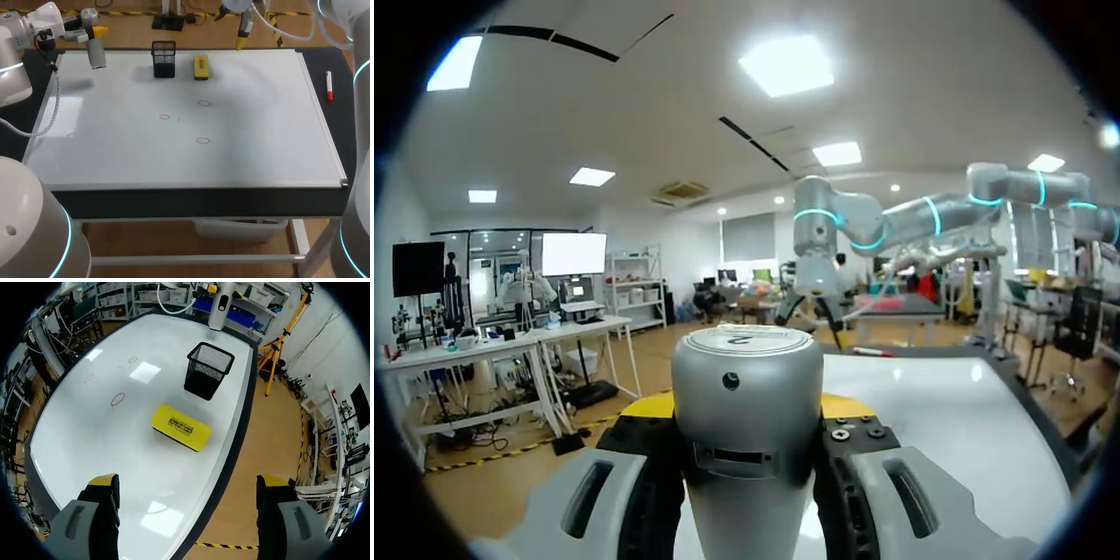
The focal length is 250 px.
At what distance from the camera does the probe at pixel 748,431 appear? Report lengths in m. The probe at pixel 748,431 lies at roughly 0.06 metres from the camera.
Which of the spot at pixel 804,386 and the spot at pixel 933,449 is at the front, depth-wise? Comparing the spot at pixel 804,386 with the spot at pixel 933,449, the nearer to the camera is the spot at pixel 804,386.
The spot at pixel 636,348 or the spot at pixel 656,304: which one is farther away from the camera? Depth comparison of the spot at pixel 636,348 and the spot at pixel 656,304: the farther is the spot at pixel 656,304.
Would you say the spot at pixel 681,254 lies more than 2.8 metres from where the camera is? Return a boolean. true
